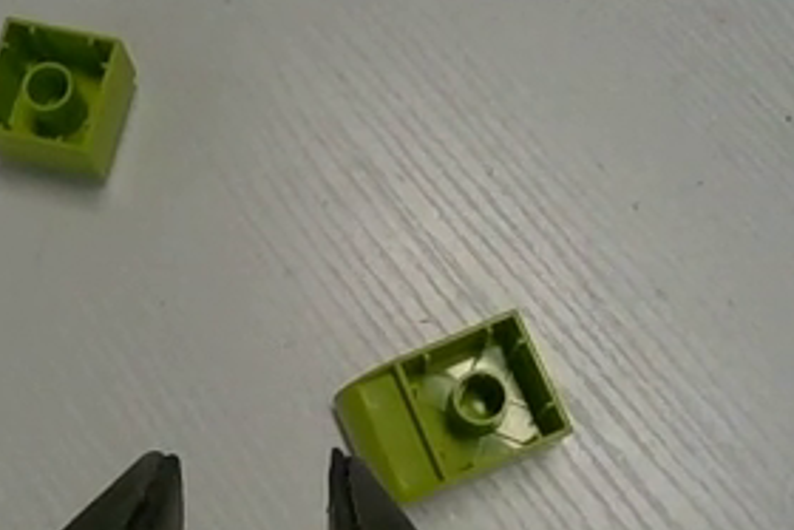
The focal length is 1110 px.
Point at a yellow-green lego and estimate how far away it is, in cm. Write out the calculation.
Pixel: (55, 100)
Endpoints: (38, 165), (72, 30)
Span in pixels = √((72 − 38)² + (165 − 30)²) = 139 px
Real span ≈ 3.5 cm
Depth = focal length × real span ÷ span in pixels = 1110 × 3.5 ÷ 139 = 27.9 cm
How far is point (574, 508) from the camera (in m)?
0.270
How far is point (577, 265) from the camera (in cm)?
28.2
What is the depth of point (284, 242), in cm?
28.9
